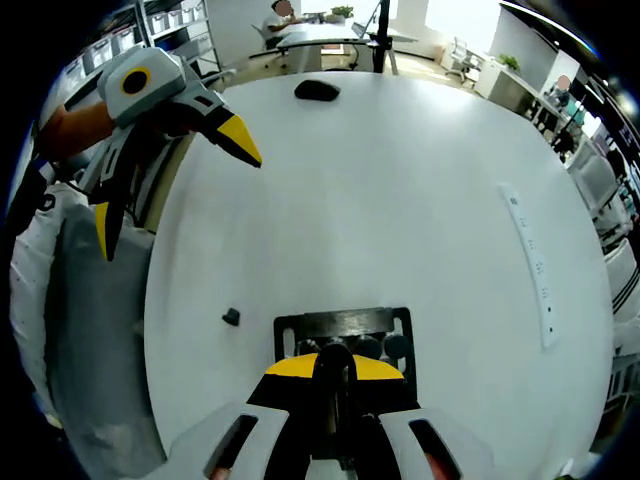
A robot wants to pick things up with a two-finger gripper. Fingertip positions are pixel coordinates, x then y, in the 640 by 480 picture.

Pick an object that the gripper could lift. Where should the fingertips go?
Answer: [[229, 334], [236, 299]]

